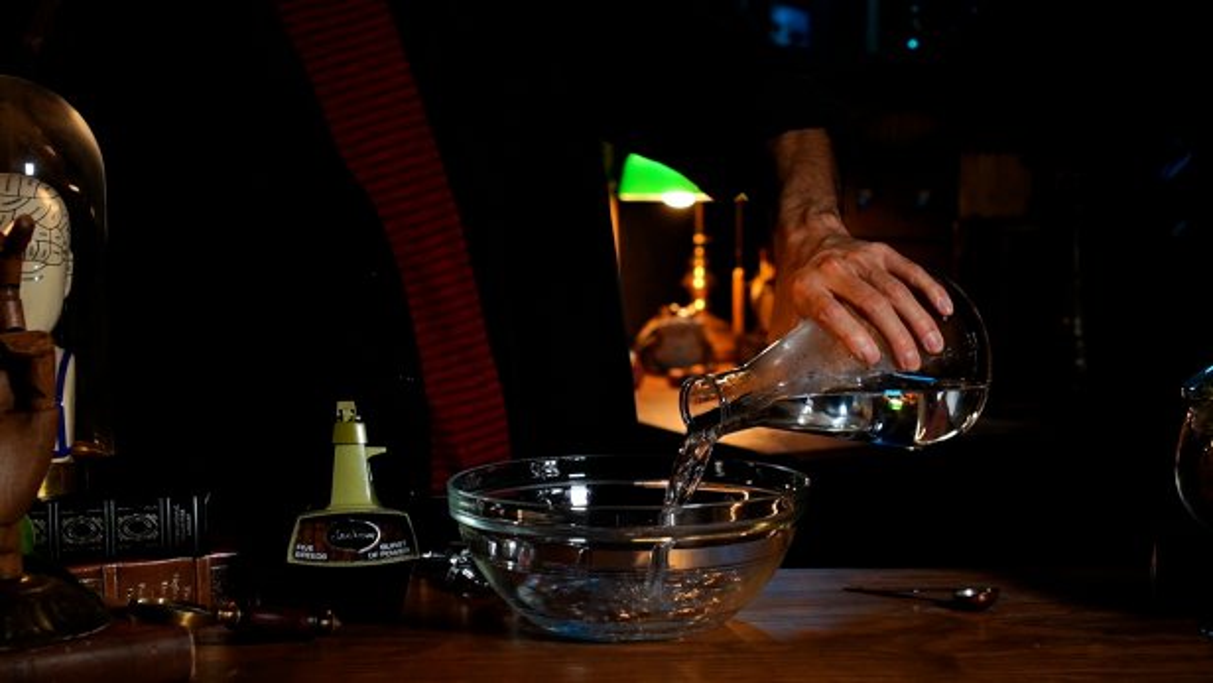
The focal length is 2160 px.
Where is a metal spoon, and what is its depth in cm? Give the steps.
Position in the image: (942, 597)
Endpoints: (843, 589), (997, 599)
Size in pixels = √((997 − 843)² + (599 − 589)²) = 154 px
True size ≈ 10.0 cm
Distance = focal length × true size ÷ size in pixels = 2160 × 10.0 ÷ 154 = 140.3 cm
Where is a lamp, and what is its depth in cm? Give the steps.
Position in the image: (676, 319)
Endpoints: (656, 162), (694, 371)
Size in pixels = √((694 − 656)² + (371 − 162)²) = 212 px
True size ≈ 35.9 cm
Distance = focal length × true size ÷ size in pixels = 2160 × 35.9 ÷ 212 = 365.8 cm
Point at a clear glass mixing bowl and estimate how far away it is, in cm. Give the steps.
Position in the image: (621, 542)
Endpoints: (463, 538), (790, 542)
Size in pixels = √((790 − 463)² + (542 − 538)²) = 327 px
True size ≈ 19.9 cm
Distance = focal length × true size ÷ size in pixels = 2160 × 19.9 ÷ 327 = 131.4 cm
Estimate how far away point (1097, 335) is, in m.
3.460
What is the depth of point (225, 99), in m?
1.868
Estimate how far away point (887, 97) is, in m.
3.682
